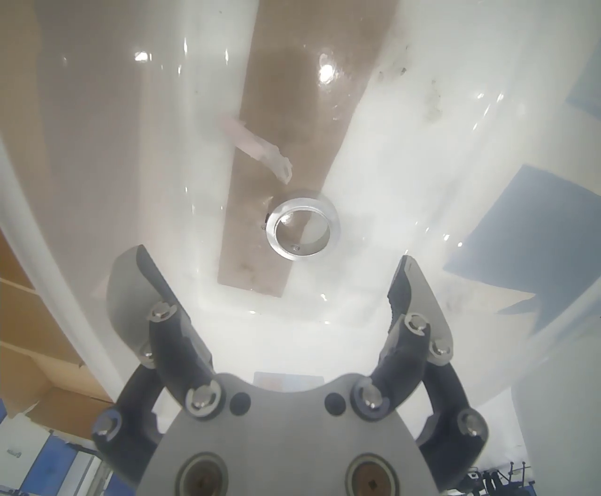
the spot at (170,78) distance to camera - 11.5cm
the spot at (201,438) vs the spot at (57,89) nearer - The spot at (201,438)
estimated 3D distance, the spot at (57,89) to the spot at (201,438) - 18.6cm
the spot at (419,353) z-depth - 7.2cm
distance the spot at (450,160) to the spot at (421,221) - 4.2cm
